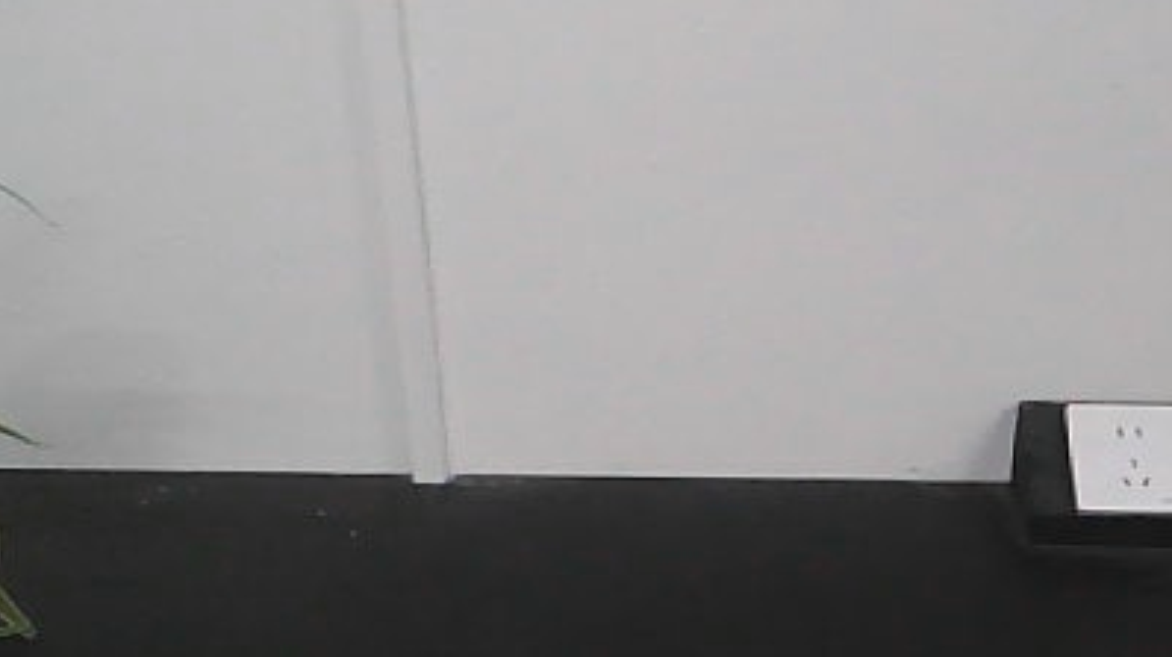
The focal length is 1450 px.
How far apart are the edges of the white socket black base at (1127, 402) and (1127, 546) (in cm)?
10.4
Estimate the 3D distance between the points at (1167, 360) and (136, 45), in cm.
74.3
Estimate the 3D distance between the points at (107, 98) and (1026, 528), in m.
0.698
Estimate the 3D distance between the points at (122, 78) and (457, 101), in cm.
23.3
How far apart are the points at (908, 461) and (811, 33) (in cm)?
32.2
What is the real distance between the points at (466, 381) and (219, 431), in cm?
19.8
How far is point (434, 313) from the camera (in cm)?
102.9
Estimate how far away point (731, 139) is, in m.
0.981
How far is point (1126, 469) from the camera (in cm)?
100.0
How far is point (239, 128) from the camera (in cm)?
99.6
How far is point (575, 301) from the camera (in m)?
1.035
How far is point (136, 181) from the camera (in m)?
1.014
